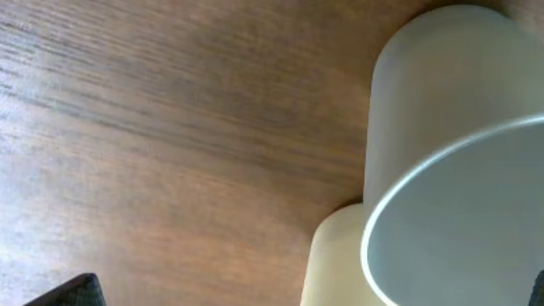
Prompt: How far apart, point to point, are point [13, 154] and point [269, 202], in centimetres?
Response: I'd say 11.7 centimeters.

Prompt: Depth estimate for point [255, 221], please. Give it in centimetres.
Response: Maybe 22.7 centimeters.

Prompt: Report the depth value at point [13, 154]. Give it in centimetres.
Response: About 21.2 centimeters.

